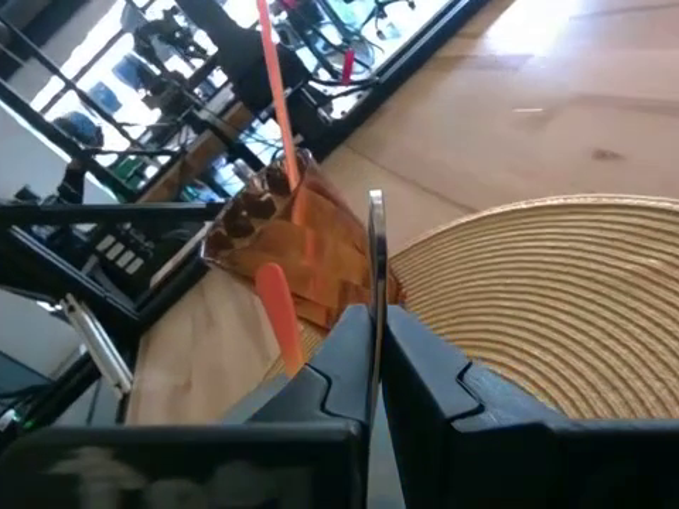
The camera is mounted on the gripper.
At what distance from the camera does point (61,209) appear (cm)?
53.7 centimetres
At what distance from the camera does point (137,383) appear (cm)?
51.9 centimetres
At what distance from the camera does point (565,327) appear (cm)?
21.6 centimetres
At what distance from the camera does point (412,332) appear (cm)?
8.9 centimetres
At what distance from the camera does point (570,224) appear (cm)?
25.5 centimetres
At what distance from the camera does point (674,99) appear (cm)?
26.6 centimetres
